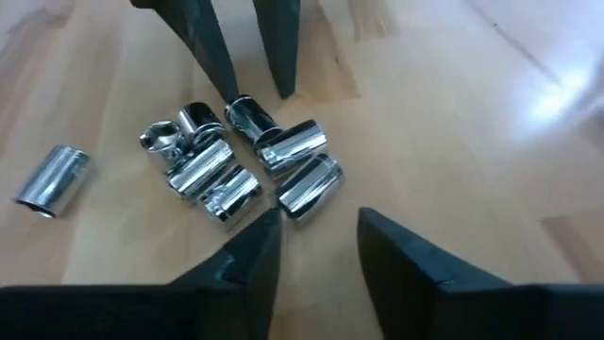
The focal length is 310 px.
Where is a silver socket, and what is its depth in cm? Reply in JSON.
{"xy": [51, 187], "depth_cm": 11.7}
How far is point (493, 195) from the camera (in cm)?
12.1
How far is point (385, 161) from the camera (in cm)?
13.3
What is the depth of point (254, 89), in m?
0.164
